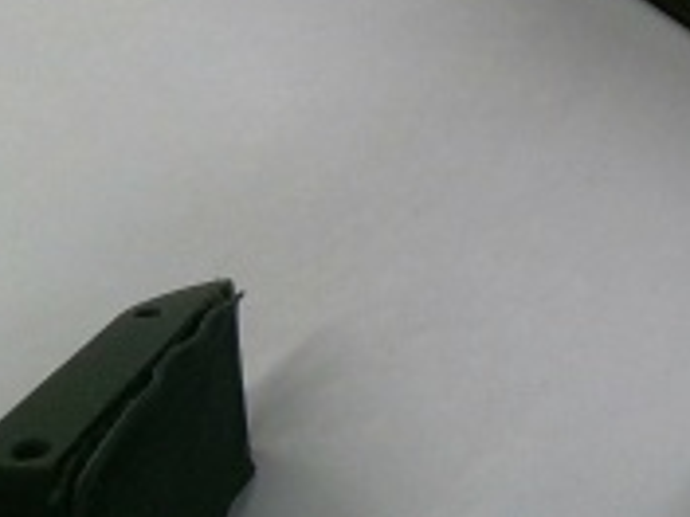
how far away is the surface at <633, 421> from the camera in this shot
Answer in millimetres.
It's about 100 mm away.

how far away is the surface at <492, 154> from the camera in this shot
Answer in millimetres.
It's about 124 mm away.

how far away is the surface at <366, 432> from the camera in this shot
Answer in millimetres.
It's about 105 mm away.

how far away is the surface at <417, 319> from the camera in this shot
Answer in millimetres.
It's about 112 mm away.

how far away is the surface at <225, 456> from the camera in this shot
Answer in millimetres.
It's about 88 mm away.

